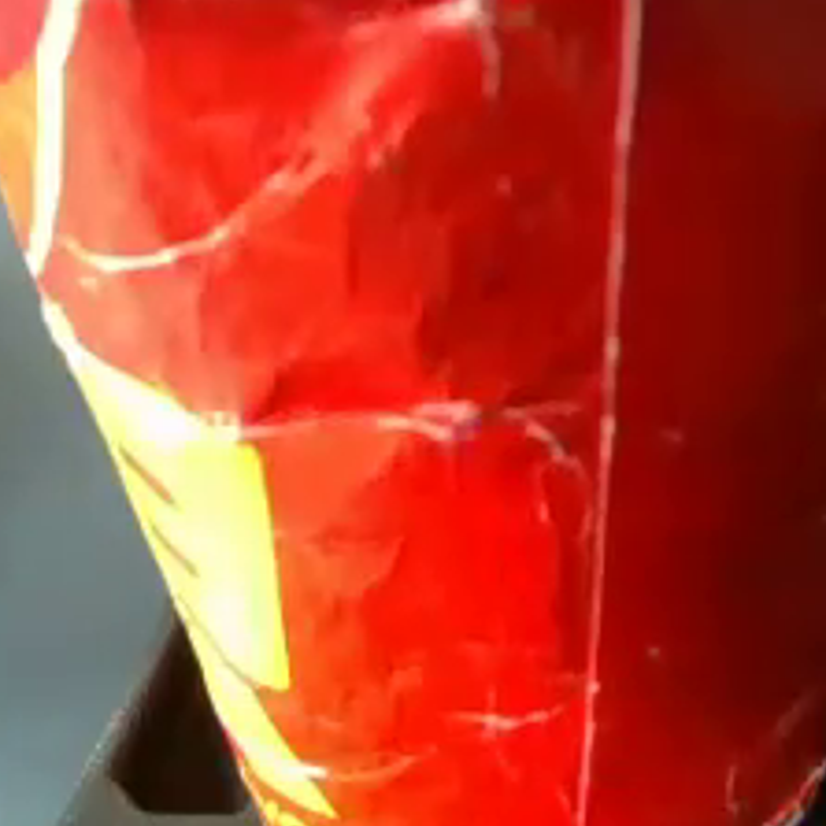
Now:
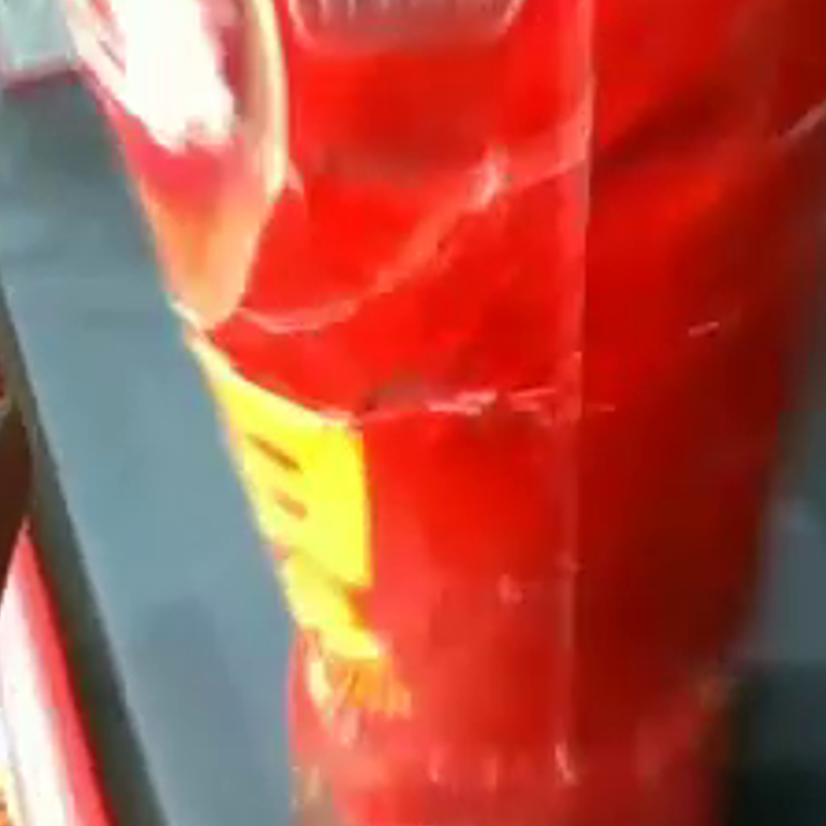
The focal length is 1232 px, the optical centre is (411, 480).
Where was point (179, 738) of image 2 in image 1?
out of view
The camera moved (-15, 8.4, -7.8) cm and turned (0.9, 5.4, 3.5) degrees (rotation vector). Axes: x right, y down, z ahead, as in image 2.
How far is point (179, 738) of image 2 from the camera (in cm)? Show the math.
Match in image 1: out of view, so can't triangulate
Depth by eye ≈ 23.5 cm
